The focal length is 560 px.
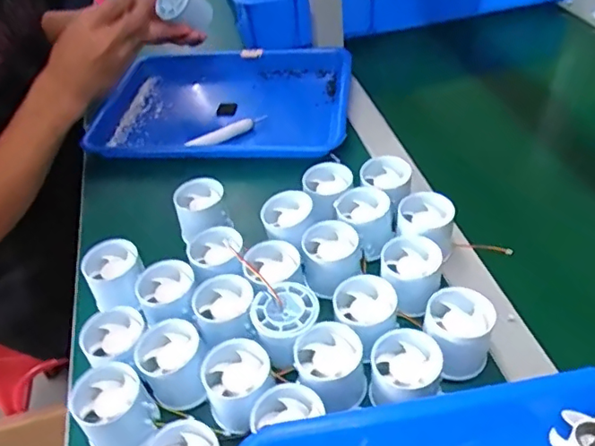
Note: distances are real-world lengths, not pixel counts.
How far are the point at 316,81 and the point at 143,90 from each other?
0.259 meters

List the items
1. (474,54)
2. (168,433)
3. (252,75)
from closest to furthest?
(168,433), (252,75), (474,54)

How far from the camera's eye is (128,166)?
70.5 cm

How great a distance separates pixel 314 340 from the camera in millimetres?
439

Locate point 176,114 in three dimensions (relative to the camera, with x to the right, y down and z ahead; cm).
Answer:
(-17.1, -15.3, 79.2)

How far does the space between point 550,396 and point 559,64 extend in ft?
2.723

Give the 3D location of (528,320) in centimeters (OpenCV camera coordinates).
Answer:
(29.8, 12.6, 72.7)

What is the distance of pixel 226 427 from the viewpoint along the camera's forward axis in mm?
433

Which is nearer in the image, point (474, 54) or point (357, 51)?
point (357, 51)

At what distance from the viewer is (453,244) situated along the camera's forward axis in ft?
1.812

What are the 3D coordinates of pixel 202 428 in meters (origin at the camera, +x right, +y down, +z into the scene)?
(-0.067, 0.146, 0.398)

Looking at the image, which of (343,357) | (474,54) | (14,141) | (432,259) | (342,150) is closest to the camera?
(343,357)

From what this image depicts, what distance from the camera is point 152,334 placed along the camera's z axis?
17.90 inches

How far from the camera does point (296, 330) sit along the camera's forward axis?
0.438 m

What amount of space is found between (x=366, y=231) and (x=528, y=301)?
0.320m

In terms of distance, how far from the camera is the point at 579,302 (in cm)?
71.0

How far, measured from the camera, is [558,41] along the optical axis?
989mm

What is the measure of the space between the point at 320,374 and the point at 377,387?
0.043 meters

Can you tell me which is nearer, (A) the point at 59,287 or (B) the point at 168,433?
(B) the point at 168,433

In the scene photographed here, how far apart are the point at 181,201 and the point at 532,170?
18.14 inches

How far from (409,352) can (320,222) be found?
15.6cm

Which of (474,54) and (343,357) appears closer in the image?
(343,357)

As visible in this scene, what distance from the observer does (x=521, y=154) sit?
760 millimetres
